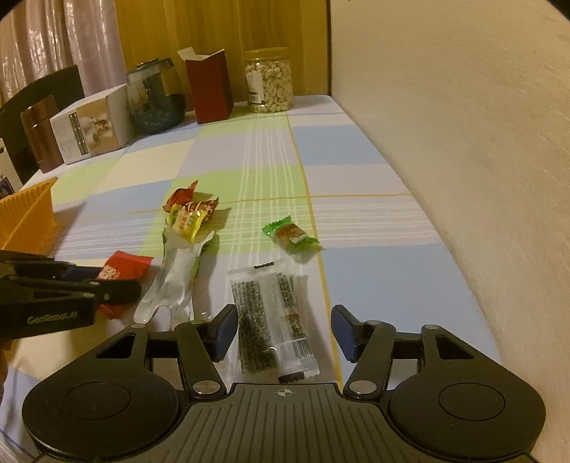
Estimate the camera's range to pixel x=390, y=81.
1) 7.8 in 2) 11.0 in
2
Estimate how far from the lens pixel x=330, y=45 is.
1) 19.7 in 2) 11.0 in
1
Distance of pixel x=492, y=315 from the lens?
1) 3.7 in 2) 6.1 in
2
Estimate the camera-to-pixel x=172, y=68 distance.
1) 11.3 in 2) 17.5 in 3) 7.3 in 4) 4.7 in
2
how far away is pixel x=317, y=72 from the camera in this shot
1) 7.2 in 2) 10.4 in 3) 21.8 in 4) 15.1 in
3
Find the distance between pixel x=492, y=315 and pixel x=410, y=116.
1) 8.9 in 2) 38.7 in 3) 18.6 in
1
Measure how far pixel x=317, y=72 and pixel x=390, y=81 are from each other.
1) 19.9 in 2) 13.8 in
2
